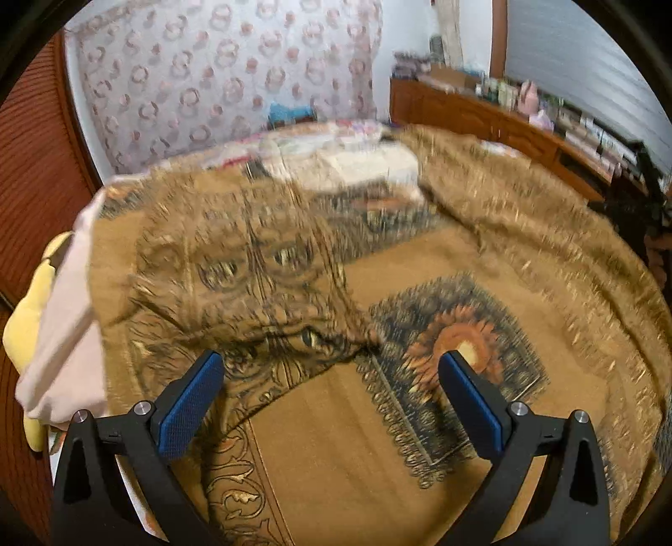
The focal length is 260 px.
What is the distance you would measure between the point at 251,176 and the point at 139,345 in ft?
0.67

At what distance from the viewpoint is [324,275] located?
15.6 centimetres

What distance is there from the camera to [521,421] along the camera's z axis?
0.177 feet

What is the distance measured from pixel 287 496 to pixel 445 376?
86mm

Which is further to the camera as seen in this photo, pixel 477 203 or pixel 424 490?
pixel 477 203

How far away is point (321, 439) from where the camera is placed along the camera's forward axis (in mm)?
99

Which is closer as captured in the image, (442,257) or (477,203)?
(442,257)

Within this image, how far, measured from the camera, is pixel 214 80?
1.24 meters

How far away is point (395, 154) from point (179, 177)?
234 mm

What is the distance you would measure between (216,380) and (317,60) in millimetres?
2084

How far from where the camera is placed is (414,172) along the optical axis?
24.0cm

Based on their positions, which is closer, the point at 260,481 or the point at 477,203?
the point at 260,481

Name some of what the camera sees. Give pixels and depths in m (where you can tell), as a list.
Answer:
- sunflower panel (420,303): 0.144 m
- pale pink cloth (63,336)

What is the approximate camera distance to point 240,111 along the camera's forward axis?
1.49m

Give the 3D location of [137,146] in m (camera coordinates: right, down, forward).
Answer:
(-1.404, -0.992, 1.314)

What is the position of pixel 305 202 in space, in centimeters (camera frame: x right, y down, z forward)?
(-2.0, -6.7, 21.0)

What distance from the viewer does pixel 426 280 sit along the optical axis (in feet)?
0.50

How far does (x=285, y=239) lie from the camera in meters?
0.16
